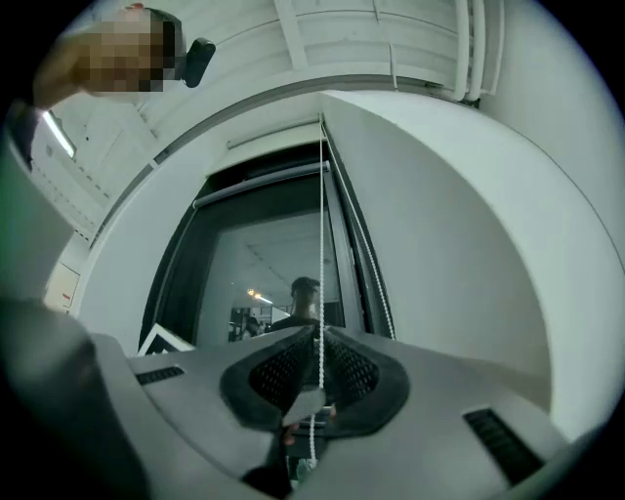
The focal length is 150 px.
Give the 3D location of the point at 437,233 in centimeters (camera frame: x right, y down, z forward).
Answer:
(9.8, -1.3, 9.6)

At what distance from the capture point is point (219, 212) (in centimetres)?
58.1

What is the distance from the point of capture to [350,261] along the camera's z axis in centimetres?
33.7

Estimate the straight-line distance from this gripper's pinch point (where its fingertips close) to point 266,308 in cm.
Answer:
28.6

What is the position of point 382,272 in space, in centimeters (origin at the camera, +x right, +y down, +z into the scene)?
(13.0, 4.4, 26.5)

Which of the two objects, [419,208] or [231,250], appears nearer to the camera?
[419,208]

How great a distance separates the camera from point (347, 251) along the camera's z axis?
0.350m

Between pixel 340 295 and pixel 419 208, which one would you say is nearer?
pixel 419 208

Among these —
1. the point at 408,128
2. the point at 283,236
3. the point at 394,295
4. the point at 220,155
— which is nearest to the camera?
the point at 408,128

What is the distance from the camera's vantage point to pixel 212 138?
2.497ft

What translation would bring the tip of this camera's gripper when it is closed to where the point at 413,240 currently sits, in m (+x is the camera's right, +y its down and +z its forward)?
(0.111, -0.063, 0.032)

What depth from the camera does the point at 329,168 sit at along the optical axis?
0.541 meters

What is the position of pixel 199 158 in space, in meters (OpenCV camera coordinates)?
(-0.694, -0.554, 0.678)

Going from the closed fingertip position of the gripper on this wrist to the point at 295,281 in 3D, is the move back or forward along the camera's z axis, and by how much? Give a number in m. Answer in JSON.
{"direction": "forward", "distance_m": 0.265}

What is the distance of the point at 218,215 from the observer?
1.882ft

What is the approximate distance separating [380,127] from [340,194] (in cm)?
32.7

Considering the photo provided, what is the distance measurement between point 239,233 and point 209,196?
332 millimetres

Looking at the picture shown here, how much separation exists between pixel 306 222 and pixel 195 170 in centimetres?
78.1

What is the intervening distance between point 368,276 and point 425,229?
0.173 m

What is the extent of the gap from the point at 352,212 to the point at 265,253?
10.93 inches

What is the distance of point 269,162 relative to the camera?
74.5 centimetres

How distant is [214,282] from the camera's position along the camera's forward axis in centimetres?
42.2

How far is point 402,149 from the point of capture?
0.380ft

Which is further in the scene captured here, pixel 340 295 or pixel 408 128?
pixel 340 295

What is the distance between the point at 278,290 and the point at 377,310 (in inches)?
9.48

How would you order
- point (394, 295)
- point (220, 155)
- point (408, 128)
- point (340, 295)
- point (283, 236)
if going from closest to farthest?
point (408, 128) < point (394, 295) < point (340, 295) < point (283, 236) < point (220, 155)

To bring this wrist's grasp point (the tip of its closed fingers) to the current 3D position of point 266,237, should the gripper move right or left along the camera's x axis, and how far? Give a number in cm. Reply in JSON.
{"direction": "left", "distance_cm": 14.8}
